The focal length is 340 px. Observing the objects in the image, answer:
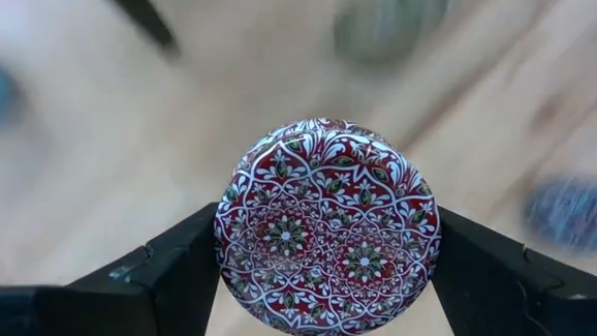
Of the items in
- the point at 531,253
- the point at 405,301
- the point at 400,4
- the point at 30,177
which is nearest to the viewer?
the point at 531,253

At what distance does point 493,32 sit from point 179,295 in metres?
0.353

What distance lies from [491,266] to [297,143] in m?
0.050

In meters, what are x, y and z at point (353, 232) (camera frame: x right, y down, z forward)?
(0.014, 0.017, 0.087)

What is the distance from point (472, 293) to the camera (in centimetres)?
7.9

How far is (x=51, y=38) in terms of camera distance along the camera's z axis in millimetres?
257

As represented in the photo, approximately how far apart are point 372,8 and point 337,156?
0.260 m

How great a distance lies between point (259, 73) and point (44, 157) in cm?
18.4

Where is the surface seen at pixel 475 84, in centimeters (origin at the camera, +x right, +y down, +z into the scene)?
(16.4, -7.7, 31.1)

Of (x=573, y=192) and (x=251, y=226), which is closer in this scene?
(x=251, y=226)

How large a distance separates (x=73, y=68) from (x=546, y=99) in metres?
0.422

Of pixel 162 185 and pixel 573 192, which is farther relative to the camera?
pixel 573 192

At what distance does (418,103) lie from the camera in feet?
0.995

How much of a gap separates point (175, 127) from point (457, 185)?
10.07 inches

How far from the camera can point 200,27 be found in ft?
0.898

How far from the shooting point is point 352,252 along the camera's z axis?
0.290 feet

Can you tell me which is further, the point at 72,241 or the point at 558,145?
the point at 558,145

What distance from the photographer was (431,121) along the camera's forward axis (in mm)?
306

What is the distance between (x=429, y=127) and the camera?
0.305 meters

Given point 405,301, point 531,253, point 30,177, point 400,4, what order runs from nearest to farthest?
point 531,253, point 405,301, point 30,177, point 400,4

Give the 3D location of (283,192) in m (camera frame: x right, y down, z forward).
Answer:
(-0.004, 0.006, 0.084)

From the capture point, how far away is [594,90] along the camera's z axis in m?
0.330

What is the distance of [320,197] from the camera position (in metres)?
0.084
